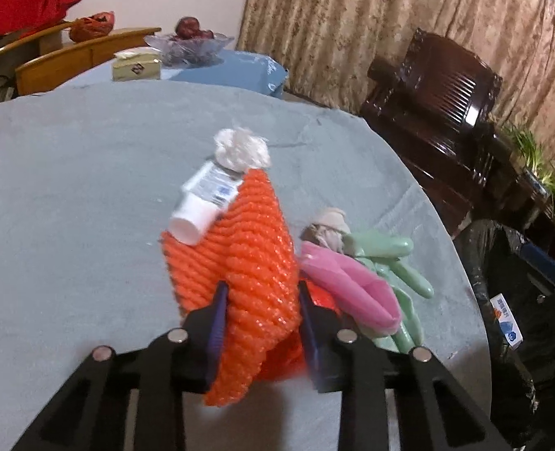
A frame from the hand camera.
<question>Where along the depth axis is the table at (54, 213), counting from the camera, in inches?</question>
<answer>7.2</answer>
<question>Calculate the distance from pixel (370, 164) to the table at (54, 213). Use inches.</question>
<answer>16.0</answer>
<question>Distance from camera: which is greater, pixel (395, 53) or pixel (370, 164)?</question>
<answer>pixel (395, 53)</answer>
